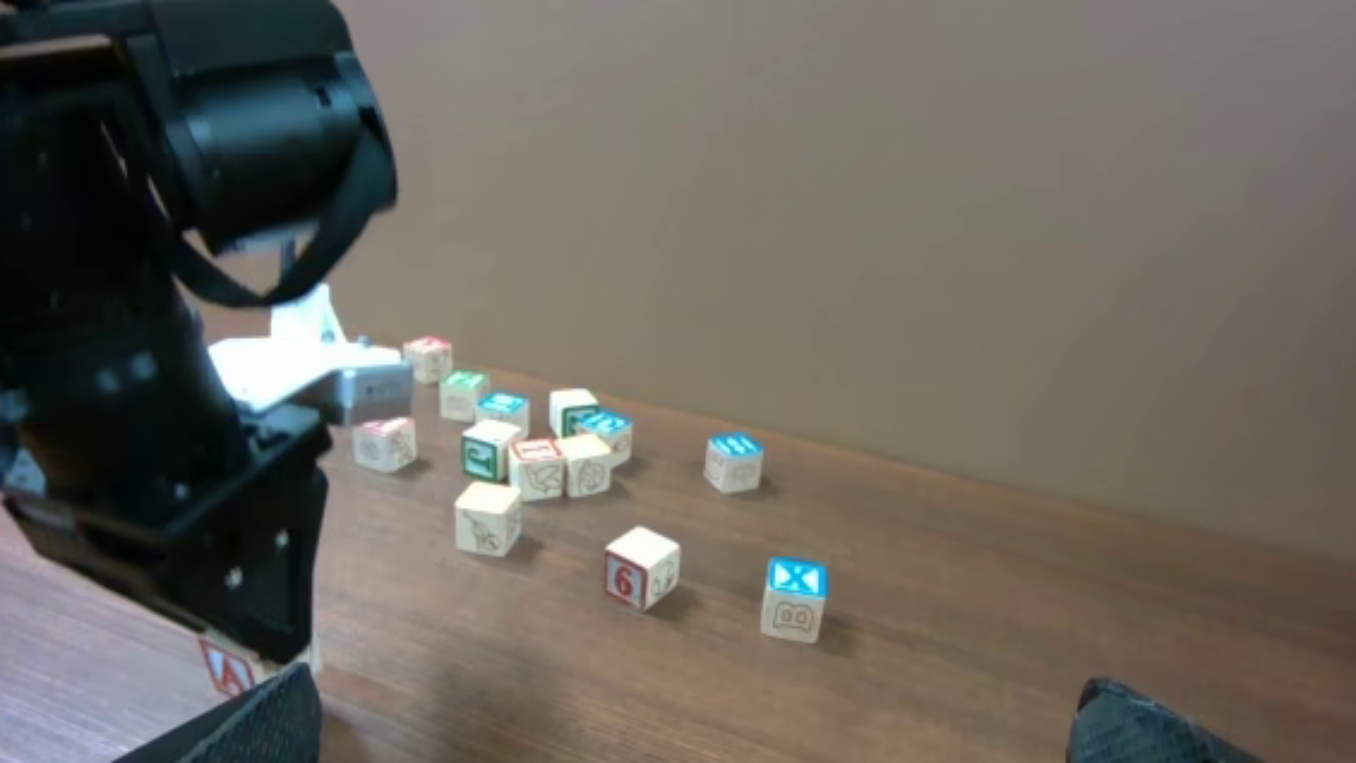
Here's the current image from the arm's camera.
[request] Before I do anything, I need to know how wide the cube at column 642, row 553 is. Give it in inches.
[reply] About 1.5in
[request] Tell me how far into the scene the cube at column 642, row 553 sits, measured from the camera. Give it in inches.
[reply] About 16.3in
